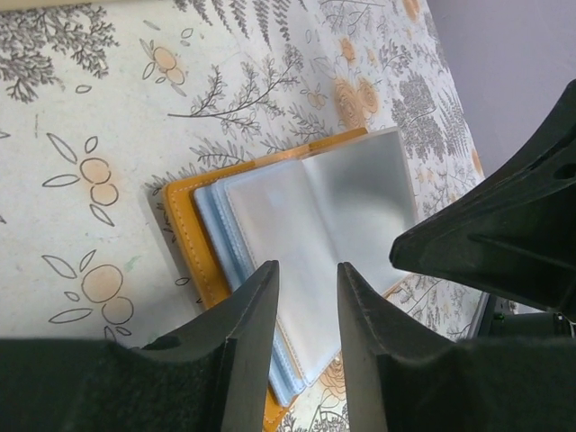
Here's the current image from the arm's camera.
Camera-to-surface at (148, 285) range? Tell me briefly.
About 5.3 inches from the camera.
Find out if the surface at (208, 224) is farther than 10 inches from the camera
No.
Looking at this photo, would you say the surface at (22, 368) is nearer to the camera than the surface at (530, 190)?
Yes.
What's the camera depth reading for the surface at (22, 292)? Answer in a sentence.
Its depth is about 4.3 inches.
